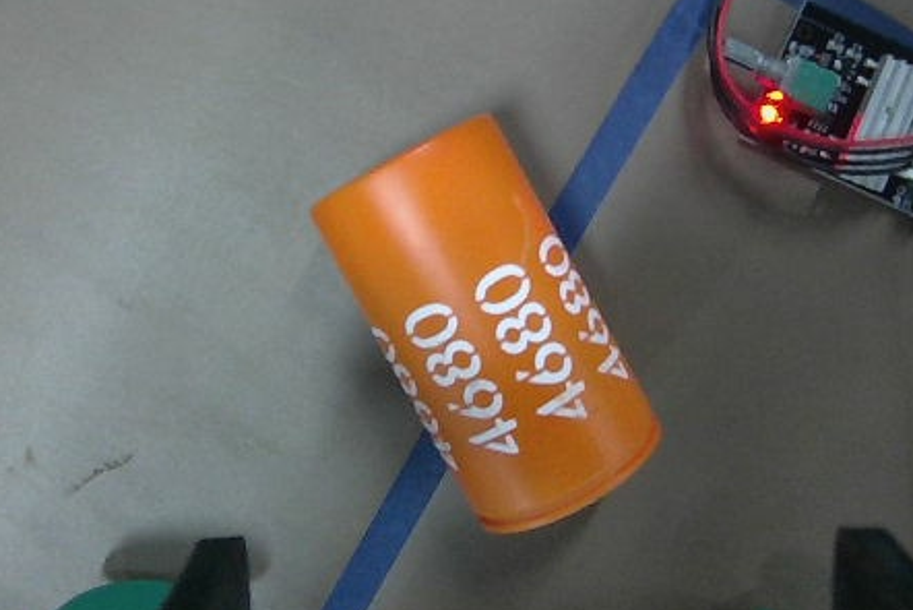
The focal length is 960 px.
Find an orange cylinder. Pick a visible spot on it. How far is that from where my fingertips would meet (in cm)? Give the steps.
Where the fingertips would meet: pixel (532, 556), depth ~ 16.0 cm
Orange cylinder: pixel (490, 331), depth ~ 19.2 cm
Forward = object depth - fingertip depth = 19.2 - 16.0 = 3.2 cm
Right of the fingertips ~ -0.6 cm
Down from the fingertips ~ -3.4 cm
Total distance = sqrt(forward**2 + right**2 + down**2) = sqrt(3.2**2 + (-0.6)**2 + (-3.4)**2) = 4.7 cm
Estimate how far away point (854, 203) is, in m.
0.237
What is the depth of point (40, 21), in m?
0.233
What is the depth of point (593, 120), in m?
0.236
